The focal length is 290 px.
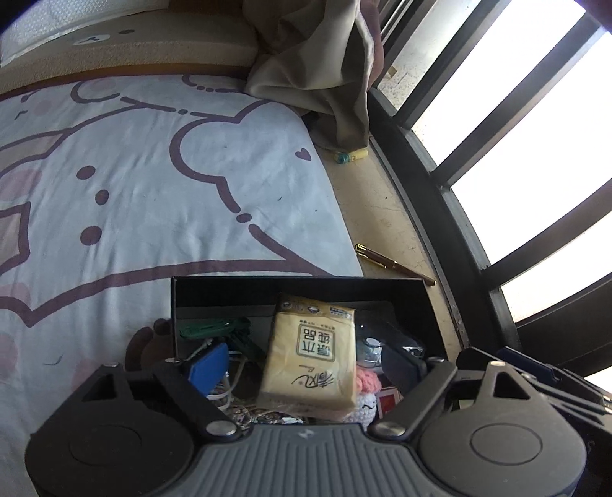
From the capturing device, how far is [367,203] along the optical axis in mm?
434

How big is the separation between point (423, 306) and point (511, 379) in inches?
6.28

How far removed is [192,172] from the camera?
10.24 inches

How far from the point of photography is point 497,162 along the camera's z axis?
273mm

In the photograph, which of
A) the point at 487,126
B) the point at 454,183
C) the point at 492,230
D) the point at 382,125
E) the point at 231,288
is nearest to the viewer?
the point at 231,288

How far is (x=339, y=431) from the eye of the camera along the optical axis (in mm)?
59

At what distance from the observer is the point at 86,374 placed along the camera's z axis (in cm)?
14.8

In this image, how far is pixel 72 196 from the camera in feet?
0.63

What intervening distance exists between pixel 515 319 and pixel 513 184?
0.17m

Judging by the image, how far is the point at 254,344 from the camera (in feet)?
0.61

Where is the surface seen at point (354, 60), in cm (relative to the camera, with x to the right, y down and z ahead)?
(6.9, -31.2, 31.5)

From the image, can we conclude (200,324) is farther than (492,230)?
No

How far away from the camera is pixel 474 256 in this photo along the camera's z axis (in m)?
0.29

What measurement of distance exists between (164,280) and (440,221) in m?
0.32

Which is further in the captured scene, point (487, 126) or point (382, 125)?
point (382, 125)

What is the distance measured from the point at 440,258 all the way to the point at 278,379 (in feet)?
0.94

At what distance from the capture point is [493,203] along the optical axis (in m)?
0.29

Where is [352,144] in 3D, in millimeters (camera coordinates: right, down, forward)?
(80, -231, 447)

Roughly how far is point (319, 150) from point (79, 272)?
1.325 ft

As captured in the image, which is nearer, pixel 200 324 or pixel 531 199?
pixel 200 324

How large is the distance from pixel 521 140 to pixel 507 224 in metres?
0.11

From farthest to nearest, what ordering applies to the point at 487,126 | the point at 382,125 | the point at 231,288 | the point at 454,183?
the point at 382,125 > the point at 454,183 > the point at 487,126 > the point at 231,288

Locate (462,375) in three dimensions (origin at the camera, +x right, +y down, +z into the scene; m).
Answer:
(0.055, 0.034, 0.085)
